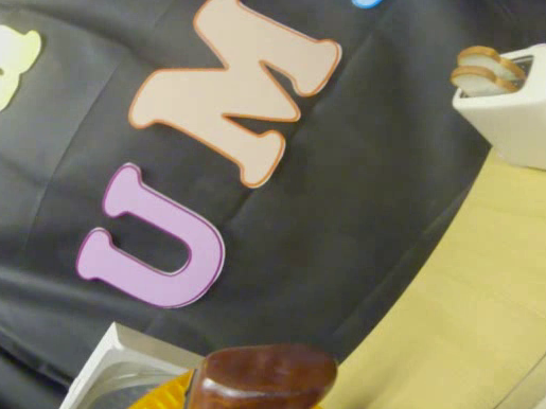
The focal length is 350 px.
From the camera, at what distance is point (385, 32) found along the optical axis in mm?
590

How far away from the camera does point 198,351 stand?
2.132 ft

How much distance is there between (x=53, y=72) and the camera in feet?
1.801

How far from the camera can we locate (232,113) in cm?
60.0

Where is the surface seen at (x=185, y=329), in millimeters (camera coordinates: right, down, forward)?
(-179, 295, 646)

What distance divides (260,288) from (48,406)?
1.830ft

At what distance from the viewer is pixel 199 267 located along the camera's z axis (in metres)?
0.635

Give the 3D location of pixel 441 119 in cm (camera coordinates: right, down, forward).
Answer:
(35.7, -20.6, 62.7)

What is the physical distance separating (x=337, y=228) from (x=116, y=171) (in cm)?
44.7

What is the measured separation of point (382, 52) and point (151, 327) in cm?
79.6

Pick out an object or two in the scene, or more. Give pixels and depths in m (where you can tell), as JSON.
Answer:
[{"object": "lid", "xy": [117, 384]}, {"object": "white toaster", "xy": [535, 119]}, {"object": "spoon", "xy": [254, 405], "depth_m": 0.058}]

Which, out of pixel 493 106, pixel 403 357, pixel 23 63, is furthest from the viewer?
pixel 23 63

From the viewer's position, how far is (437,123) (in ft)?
2.069

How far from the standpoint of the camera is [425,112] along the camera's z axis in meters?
0.627

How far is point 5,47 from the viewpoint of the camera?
52.0 centimetres

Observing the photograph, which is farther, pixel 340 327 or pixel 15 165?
pixel 340 327

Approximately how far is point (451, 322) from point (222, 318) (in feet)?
1.482

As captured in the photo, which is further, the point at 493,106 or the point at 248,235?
the point at 248,235
